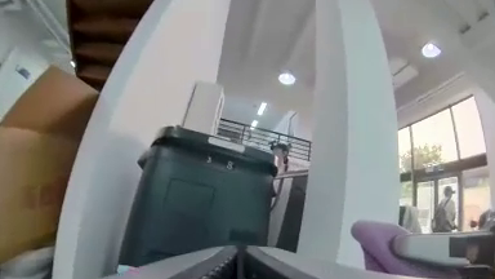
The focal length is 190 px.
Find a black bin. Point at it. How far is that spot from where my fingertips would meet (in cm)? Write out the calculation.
Where the fingertips would meet: at (253, 243), depth ≈ 11.0 cm
Black bin: at (204, 193), depth ≈ 65.9 cm
Forward = object depth − fingertip depth = 65.9 − 11.0 = 54.9 cm
Right of the fingertips ≈ -13.3 cm
Down from the fingertips ≈ 8.4 cm
Straight-line distance = √(forward² + right² + down²) = √(54.9² + (-13.3)² + 8.4²) = 57.1 cm
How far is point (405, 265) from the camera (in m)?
0.14
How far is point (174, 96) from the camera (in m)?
1.33
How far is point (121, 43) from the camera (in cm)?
169.1
